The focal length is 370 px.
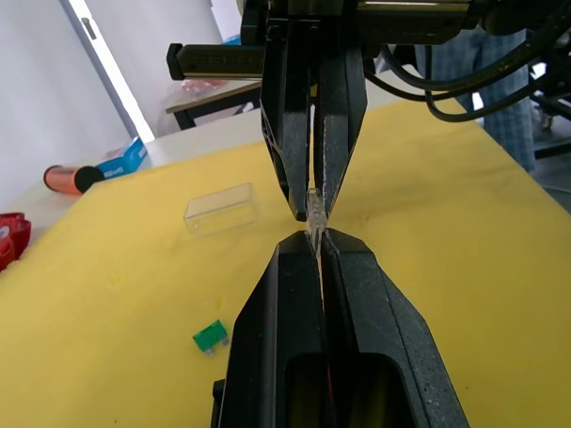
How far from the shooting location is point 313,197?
0.10 metres

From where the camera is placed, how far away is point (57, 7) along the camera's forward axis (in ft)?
3.31

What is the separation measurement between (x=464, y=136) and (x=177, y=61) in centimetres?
27.9

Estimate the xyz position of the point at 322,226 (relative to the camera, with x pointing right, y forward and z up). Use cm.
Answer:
(0.9, 9.6, -0.3)

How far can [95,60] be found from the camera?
110.1cm

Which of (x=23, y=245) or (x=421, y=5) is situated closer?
(x=421, y=5)

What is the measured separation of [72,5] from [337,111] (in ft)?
4.05

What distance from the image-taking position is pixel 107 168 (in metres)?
0.61

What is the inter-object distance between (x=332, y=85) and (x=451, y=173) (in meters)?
0.21

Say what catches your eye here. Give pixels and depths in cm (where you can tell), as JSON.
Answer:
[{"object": "green fuse", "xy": [211, 339], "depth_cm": 21.8}, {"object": "clear cover", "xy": [221, 209]}]

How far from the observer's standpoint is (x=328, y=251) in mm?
81

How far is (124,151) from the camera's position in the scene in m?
0.64

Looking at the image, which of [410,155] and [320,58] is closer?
[320,58]

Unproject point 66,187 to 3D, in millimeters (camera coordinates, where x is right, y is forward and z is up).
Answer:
(-366, 602, 44)

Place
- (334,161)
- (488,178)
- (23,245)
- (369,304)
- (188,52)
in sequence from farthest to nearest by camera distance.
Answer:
(23,245)
(488,178)
(188,52)
(334,161)
(369,304)

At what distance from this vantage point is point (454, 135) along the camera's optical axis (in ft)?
1.12

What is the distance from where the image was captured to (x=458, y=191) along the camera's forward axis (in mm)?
268

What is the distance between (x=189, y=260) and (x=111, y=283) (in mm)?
74
